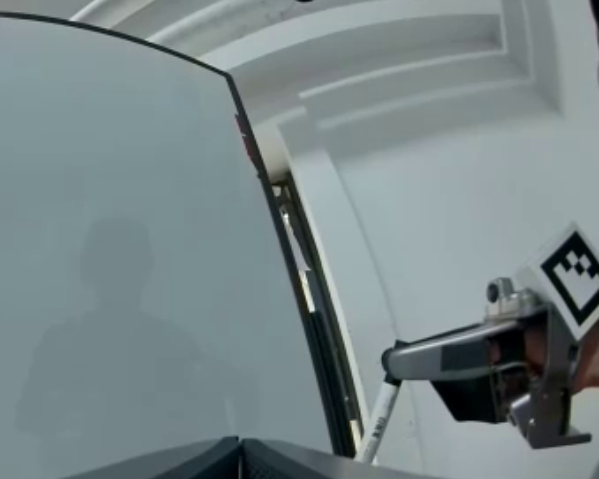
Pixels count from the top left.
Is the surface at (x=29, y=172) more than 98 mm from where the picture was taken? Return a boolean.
true
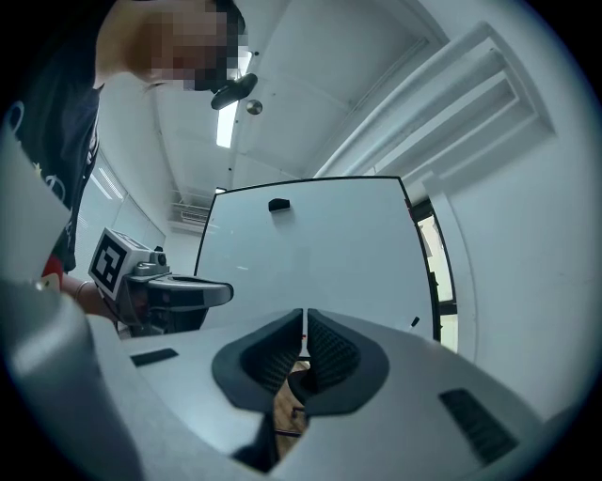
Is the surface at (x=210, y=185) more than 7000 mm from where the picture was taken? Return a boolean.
false
